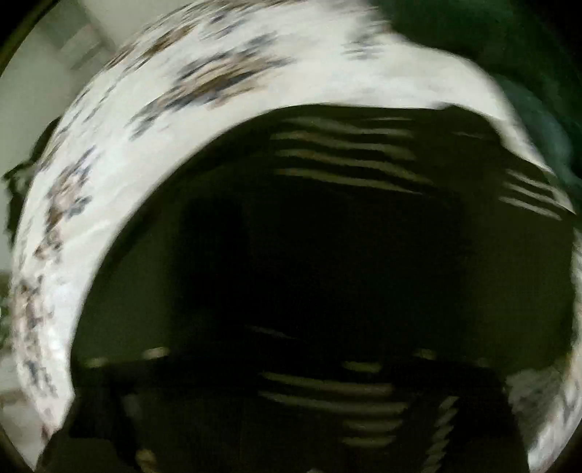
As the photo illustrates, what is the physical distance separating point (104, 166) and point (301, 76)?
0.327 m

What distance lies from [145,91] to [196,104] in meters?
0.173

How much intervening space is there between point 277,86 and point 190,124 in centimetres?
12.6

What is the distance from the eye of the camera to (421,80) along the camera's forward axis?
0.239 metres

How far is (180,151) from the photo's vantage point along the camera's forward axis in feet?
0.778

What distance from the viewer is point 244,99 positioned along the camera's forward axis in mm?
249

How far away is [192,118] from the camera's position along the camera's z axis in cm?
25.0

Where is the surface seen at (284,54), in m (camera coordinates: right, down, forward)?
(-0.008, -0.288, 0.269)

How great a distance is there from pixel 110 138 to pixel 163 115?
12.2cm

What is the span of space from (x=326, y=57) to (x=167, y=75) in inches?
11.36

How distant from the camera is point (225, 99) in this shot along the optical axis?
9.97 inches

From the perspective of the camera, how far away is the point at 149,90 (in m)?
0.291

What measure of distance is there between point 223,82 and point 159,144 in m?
0.131

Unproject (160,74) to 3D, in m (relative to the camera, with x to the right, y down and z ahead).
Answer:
(-0.256, -0.328, 0.302)

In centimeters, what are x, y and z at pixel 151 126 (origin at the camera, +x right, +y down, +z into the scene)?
(-20.6, -16.7, 26.0)

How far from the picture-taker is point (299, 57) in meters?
0.264

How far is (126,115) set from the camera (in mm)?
281

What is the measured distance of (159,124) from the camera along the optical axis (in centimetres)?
25.8
